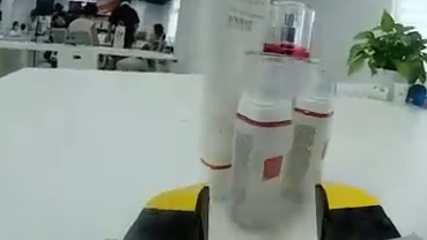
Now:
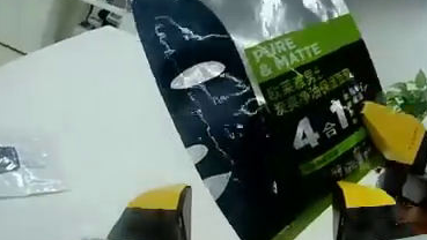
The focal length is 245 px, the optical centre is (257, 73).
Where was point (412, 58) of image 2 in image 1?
[367, 6]
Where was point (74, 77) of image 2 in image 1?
out of view
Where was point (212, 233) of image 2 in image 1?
out of view
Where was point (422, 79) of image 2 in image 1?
[389, 21]
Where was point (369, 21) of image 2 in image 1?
out of view
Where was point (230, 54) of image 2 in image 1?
moved
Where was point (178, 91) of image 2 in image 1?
moved
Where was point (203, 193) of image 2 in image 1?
out of view
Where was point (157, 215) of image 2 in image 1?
on the gripper
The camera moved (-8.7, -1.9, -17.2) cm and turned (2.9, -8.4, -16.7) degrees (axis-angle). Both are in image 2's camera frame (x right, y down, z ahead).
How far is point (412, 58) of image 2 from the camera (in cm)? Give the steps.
Match in image 1: (367, 6)
Lens distortion: too large to triangulate
Depth by eye ≈ 231.3 cm
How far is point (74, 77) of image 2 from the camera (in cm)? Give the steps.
Match in image 1: out of view, so can't triangulate
Depth by eye ≈ 24.0 cm
